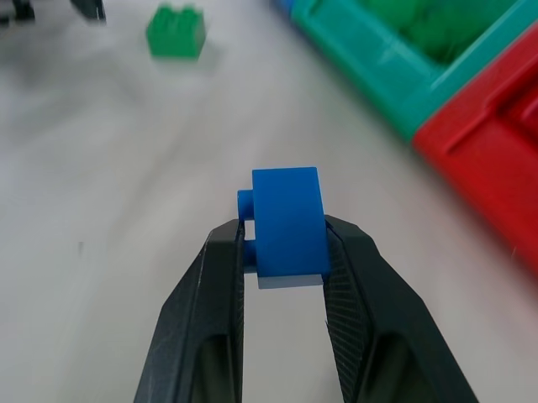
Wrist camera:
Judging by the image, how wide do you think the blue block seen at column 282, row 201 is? 1.8 centimetres
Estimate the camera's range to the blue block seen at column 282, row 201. 9.1 centimetres
